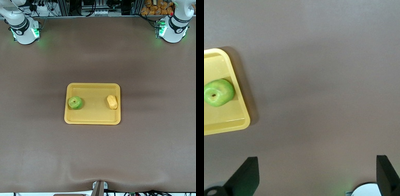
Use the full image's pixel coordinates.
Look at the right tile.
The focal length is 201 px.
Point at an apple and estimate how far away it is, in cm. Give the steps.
Pixel: (218, 92)
Edges: (212, 81), (224, 104)
Size in pixels = √((224 - 212)² + (104 - 81)²) = 26 px
Physical size ≈ 7.4 cm
Depth = focal length × physical size / size in pixels = 201 × 7.4 / 26 = 57.2 cm
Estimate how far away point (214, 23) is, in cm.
56.9
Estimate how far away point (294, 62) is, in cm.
60.2
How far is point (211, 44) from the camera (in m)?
0.589
